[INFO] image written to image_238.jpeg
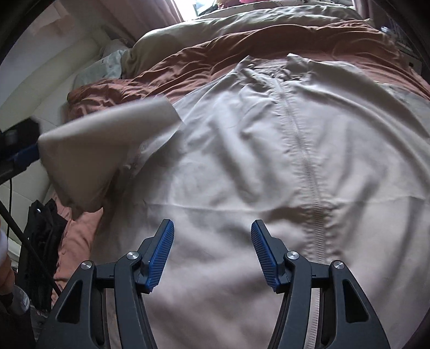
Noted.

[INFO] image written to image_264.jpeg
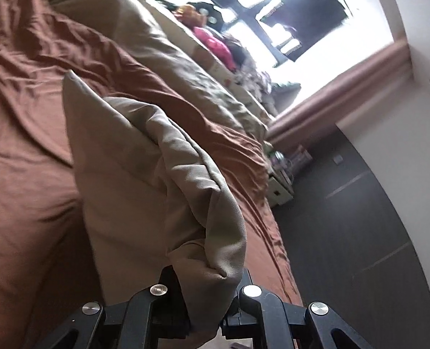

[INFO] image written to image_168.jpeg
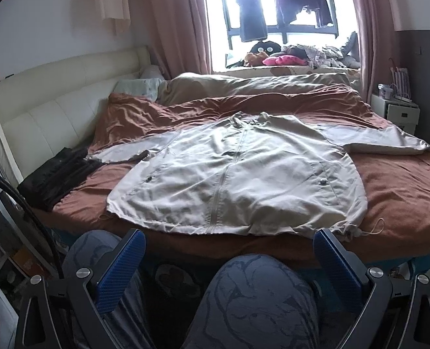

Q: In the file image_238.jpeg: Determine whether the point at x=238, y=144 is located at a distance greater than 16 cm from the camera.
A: Yes
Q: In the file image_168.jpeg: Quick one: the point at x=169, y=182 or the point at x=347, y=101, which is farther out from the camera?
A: The point at x=347, y=101
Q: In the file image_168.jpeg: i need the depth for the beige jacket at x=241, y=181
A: 41.7 cm
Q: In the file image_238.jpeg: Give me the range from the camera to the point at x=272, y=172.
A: 22.7 cm
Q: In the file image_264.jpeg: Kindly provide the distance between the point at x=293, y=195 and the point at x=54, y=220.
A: 185.6 cm
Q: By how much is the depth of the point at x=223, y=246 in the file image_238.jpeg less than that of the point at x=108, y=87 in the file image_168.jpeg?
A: 112.3 cm
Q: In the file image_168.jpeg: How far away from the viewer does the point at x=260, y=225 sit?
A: 31.1 cm
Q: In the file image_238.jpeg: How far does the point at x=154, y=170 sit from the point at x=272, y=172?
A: 20.6 cm
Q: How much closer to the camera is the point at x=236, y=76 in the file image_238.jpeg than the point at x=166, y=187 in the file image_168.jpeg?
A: 10.1 cm
